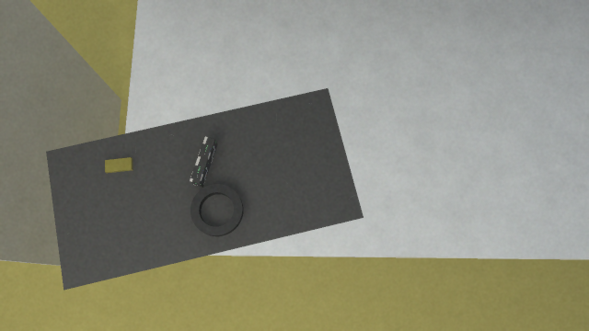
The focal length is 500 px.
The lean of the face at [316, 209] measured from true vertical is 90 degrees.
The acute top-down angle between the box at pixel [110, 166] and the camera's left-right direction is 6 degrees.
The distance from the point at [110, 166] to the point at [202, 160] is 214 mm.
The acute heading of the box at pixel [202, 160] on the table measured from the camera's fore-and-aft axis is 16 degrees.
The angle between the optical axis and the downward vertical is 14 degrees.
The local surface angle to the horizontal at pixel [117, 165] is 1 degree.
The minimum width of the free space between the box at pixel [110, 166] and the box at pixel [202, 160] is 142 mm.
